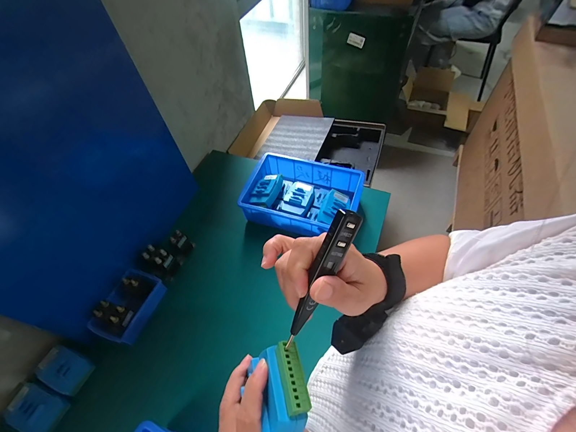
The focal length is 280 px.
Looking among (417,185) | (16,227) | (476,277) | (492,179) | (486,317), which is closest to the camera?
(486,317)

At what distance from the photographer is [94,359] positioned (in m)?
0.602

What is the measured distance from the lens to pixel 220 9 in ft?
2.967

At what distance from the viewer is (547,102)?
40.04 inches

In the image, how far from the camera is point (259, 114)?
1306 millimetres

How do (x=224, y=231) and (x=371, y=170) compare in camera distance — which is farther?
(x=371, y=170)

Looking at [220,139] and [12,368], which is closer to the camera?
[12,368]

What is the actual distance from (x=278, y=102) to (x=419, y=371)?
129.4 cm

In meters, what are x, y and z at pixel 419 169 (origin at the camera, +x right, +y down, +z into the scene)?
(0.939, -0.334, 2.026)

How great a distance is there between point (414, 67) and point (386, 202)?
2207 mm

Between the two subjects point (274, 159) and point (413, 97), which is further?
point (413, 97)

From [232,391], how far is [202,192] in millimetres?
654

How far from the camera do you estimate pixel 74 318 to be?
2.018 feet

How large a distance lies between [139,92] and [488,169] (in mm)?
1521

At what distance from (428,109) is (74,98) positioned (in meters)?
2.289

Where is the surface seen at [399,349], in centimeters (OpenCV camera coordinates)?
(9.5, 11.5, 24.4)

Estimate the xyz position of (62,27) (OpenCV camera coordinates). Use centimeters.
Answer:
(-52.2, -43.6, 65.8)

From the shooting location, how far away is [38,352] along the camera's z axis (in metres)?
0.601

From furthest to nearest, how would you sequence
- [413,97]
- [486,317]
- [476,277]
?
[413,97] → [476,277] → [486,317]

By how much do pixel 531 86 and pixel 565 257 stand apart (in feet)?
3.772

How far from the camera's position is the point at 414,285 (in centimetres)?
31.6

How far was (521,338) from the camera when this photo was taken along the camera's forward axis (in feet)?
0.611

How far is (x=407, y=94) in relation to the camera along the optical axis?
2463mm
